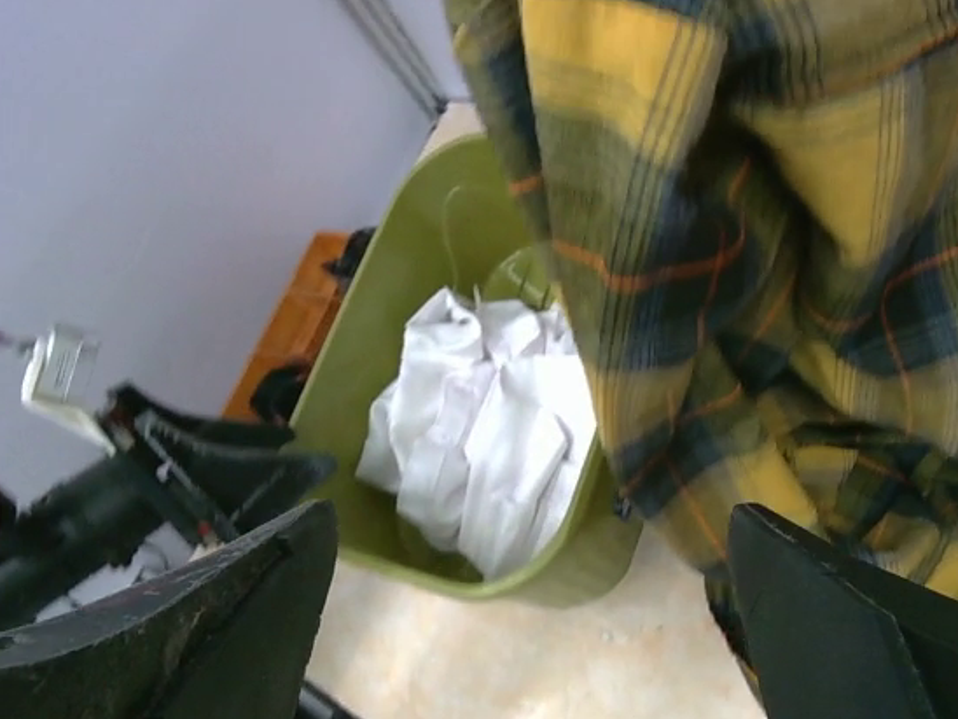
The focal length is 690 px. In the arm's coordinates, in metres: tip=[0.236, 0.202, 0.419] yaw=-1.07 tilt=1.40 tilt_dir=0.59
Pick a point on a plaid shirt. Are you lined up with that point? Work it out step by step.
Plaid shirt: at (817, 212)
Spot straight below the gripper: (784, 707)
Gap right in the image ≈ 0.073 m
Gap up in the image ≈ 0.099 m
Image right, in the arm's axes = (cos(yaw), sin(yaw)) = (cos(-1.07), sin(-1.07)) = (0.480, -0.877)
Image up, in the arm's axes = (-sin(yaw), cos(yaw)) = (0.877, 0.480)
Move = gap right · image right + gap up · image up = 0.073 · (0.480, -0.877) + 0.099 · (0.877, 0.480) = (0.122, -0.017) m
Target = tip + move = (0.236, 0.202) + (0.122, -0.017) = (0.358, 0.185) m
Length of the move = √(0.122² + (-0.017)²) = 0.123 m
Lined up (within 0.02 m)? 0.123 ≥ 0.02, so no
